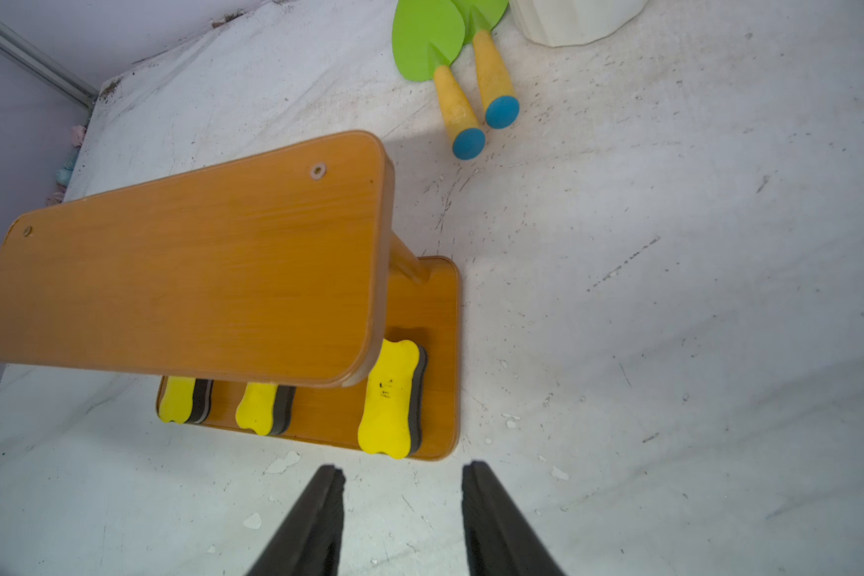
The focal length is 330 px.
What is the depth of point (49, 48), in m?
0.57
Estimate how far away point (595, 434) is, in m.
0.20
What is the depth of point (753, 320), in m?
0.19
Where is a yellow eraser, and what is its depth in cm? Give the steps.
Location: (390, 428)
Opposite edges: (365, 396), (420, 400)
Span in the image = √((420 - 365)² + (400 - 396)²) = 55 px
True span ≈ 3.7 cm
Depth = focal length · true span / span in the image = 330 · 3.7 / 55 = 22.2 cm
